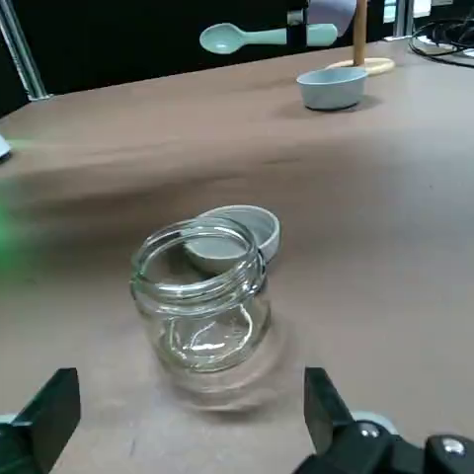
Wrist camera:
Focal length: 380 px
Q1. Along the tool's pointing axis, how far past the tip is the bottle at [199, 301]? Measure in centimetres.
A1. 6.3

